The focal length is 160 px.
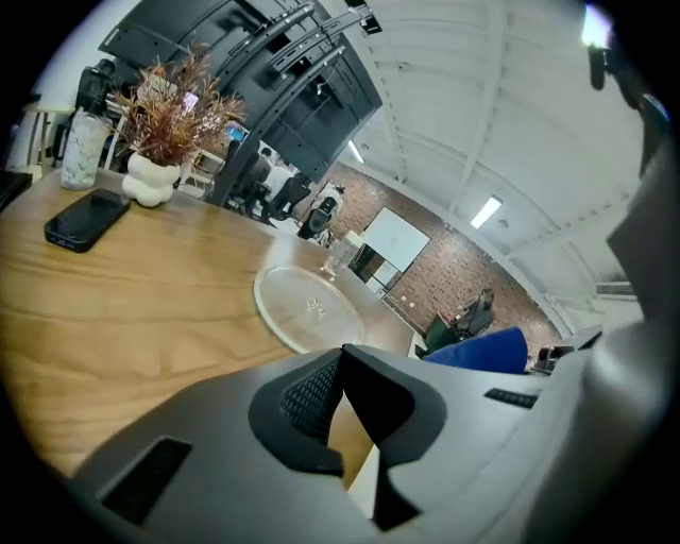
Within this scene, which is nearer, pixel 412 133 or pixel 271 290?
pixel 271 290

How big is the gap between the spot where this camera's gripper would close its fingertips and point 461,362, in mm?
137

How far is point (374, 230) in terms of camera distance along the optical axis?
3292 mm

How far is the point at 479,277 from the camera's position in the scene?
3.169 meters

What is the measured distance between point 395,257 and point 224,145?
145.15 inches

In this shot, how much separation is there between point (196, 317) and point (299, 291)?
0.632ft

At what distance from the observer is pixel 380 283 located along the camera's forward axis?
3651mm

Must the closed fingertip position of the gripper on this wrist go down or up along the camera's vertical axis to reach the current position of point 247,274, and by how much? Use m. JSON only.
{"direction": "up", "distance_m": 0.047}

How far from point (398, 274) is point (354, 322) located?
343.0cm

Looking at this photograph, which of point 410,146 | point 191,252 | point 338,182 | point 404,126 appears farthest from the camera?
point 338,182

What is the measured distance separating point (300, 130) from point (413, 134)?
8.933 feet

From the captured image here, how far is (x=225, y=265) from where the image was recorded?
233mm

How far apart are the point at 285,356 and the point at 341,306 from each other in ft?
0.688

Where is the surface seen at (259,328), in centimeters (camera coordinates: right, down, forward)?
(-10.6, 7.5, 18.9)

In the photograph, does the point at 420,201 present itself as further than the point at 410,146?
Yes

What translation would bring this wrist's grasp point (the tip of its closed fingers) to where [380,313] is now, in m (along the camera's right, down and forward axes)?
(0.127, 0.095, 0.425)

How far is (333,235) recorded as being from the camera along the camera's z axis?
4.298 meters

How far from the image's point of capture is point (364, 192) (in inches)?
160.92

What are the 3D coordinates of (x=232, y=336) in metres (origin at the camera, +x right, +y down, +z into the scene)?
(-0.123, 0.074, 0.153)

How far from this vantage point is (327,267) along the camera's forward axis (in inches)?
21.39

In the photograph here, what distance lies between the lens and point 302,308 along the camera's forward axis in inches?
10.92

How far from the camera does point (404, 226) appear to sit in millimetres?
3108

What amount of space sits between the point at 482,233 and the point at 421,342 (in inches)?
116.92

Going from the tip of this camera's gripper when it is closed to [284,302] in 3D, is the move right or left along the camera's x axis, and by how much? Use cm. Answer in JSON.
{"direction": "left", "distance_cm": 10.4}

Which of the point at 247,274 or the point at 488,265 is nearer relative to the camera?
the point at 247,274

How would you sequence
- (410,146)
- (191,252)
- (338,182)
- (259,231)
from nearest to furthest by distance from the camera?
(191,252) → (259,231) → (410,146) → (338,182)

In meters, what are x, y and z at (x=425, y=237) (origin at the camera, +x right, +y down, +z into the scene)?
(1.682, -0.674, 2.981)
